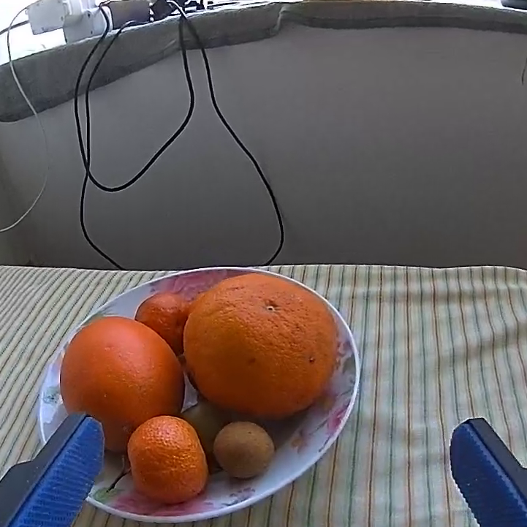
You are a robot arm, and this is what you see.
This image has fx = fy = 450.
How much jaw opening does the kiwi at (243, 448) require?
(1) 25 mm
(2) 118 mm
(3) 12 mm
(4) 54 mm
1
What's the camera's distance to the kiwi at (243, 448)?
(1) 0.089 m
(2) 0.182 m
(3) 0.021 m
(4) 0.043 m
2
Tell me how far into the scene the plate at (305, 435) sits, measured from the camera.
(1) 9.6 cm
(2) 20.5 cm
2
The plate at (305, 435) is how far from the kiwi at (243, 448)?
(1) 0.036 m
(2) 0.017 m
1
